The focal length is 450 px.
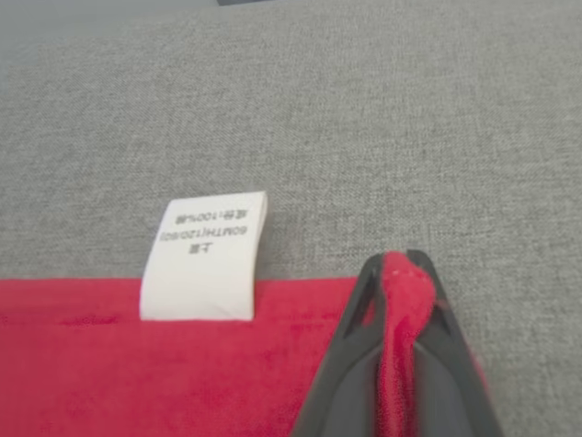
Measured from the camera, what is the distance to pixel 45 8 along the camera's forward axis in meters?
0.555

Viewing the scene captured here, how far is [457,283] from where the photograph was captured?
0.319ft

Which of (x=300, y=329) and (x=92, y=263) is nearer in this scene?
(x=300, y=329)

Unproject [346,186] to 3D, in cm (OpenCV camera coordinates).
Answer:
(1.5, -0.9, 12.3)

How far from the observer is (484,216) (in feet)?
0.346

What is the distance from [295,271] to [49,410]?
0.191 feet

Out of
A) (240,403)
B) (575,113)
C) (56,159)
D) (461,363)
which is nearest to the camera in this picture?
(461,363)

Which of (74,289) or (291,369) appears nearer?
(291,369)

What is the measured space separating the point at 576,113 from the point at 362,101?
0.212 feet

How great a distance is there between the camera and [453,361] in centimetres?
6.7

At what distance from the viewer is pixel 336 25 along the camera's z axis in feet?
0.578

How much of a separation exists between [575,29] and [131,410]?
17.0 cm

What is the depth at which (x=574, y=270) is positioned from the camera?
0.091 meters

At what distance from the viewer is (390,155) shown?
0.413 feet

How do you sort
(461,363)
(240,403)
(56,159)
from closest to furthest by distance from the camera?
(461,363), (240,403), (56,159)

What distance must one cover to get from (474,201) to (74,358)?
100mm

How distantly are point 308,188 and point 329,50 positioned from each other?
0.218 feet

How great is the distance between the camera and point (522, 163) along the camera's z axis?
11.1 centimetres

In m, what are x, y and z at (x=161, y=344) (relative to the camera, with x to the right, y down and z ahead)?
(-0.028, 0.028, 0.107)

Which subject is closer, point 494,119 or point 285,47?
point 494,119

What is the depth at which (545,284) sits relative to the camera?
91 millimetres

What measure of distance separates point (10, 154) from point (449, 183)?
147 mm

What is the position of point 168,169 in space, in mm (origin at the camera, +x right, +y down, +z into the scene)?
(-36, -15, 146)
